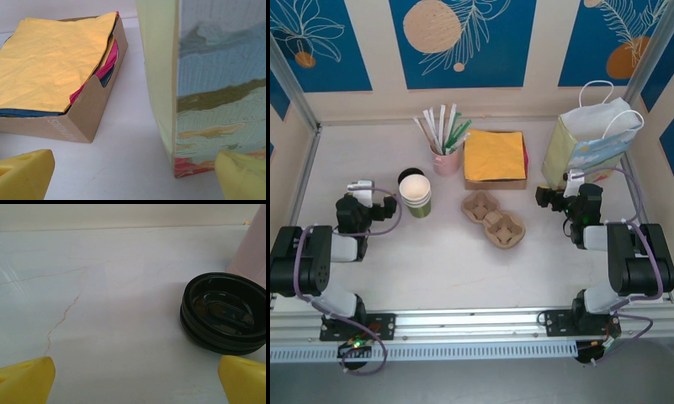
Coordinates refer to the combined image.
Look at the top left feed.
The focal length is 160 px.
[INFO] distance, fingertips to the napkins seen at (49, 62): 198 mm.
